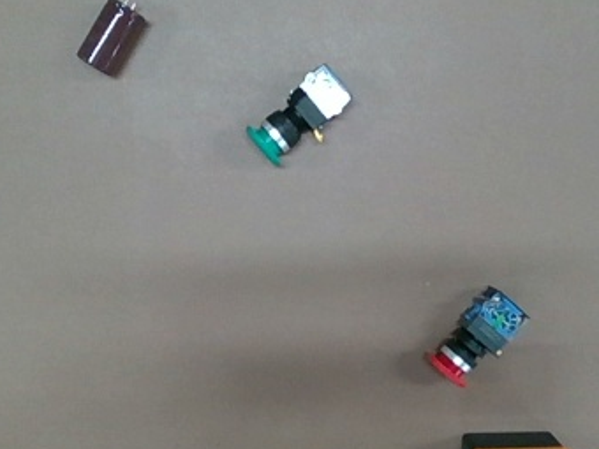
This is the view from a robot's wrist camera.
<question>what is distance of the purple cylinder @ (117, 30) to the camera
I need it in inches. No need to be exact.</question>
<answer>about 20 inches</answer>
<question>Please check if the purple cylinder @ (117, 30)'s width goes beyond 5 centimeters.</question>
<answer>no</answer>
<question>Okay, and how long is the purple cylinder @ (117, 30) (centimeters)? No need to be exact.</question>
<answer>about 5 centimeters</answer>
